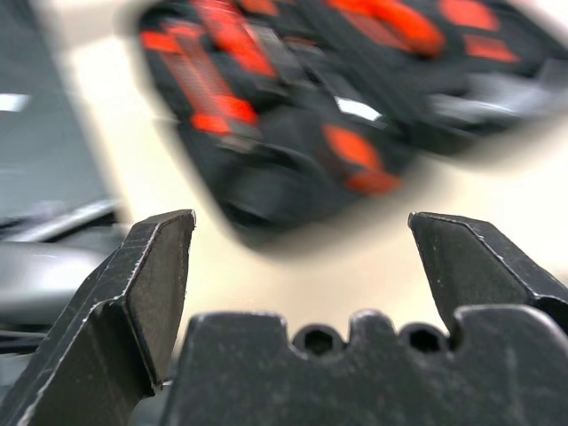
**Question:** What depth does the camera see the surface at (252, 99) at? Reply in plain English.
**Answer:** Close to 24.9 centimeters.

**Question:** How far do you reckon the surface at (210, 24) is from the surface at (301, 113)? Reply in plain English.
**Answer:** ~12.5 centimeters

**Question:** Next: the surface at (179, 184) or the surface at (210, 24), which is closer to the camera? Reply in plain English.
**Answer:** The surface at (179, 184) is closer to the camera.

**Question:** Tell me how far into the scene the surface at (227, 83) sits, measured from the camera. Reply in plain English.
**Answer:** 25.4 centimeters from the camera.

**Question:** Distance, the surface at (252, 99) to the surface at (366, 51)? Reply in plain English.
**Answer:** Around 9.6 centimeters.

**Question:** I'd like the distance from the camera to the surface at (301, 113). Reply in plain English.
**Answer:** Somewhere near 23.7 centimeters.

**Question:** Is the surface at (272, 154) further away from the camera than the surface at (366, 51)?
**Answer:** no

